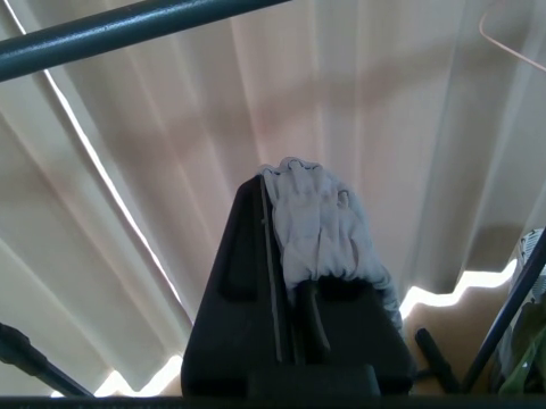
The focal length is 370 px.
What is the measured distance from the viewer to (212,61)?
20.37 inches

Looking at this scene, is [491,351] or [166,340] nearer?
[491,351]

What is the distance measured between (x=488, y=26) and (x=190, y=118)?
19.34 inches

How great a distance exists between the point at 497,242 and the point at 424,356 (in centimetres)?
37.5

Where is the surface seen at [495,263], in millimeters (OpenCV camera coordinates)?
(655, 174, 1144)

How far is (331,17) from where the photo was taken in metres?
0.523

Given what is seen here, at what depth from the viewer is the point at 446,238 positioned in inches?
38.84

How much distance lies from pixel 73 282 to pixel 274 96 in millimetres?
552

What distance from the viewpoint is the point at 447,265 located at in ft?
3.562

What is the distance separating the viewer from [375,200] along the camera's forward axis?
2.684ft

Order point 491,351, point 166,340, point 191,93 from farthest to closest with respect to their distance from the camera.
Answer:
point 166,340 → point 491,351 → point 191,93

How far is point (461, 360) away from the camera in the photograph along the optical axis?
1.062 m

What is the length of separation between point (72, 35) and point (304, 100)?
1.326ft

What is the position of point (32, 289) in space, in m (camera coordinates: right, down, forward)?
(-0.481, 0.169, 0.696)

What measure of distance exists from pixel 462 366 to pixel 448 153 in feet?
2.082

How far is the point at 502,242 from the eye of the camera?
42.06 inches

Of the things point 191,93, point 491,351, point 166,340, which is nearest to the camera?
point 191,93

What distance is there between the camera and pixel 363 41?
1.891 ft

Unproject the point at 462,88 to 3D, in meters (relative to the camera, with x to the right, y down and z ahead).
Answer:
(0.329, -0.205, 0.671)

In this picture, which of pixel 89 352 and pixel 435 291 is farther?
pixel 435 291

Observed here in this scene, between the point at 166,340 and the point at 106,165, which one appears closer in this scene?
the point at 106,165

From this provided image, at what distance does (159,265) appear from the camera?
740 millimetres

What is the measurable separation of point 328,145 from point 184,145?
248 mm
